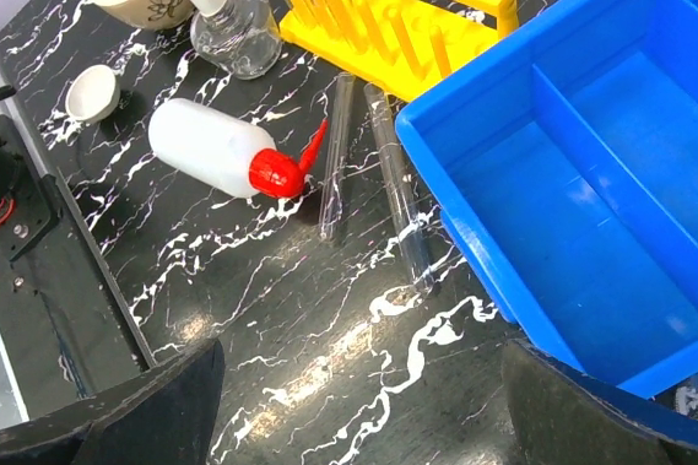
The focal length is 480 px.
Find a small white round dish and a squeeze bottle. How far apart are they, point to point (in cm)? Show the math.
Small white round dish: pixel (93, 95), depth ≈ 50.0 cm
Squeeze bottle: pixel (221, 150), depth ≈ 37.1 cm
Gap across the image ≈ 19.9 cm
Depth gap = 50.0 - 37.1 = 12.9 cm
Total distance = sqrt(gap across the image^2 + depth gap^2) = sqrt(19.9^2 + 12.9^2) = 23.7 cm
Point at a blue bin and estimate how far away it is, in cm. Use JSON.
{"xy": [584, 156], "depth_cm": 29.3}
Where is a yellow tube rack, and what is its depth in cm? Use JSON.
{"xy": [406, 66], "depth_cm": 37.7}
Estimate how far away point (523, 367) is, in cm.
12.8
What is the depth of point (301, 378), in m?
0.353
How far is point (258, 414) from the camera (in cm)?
35.8
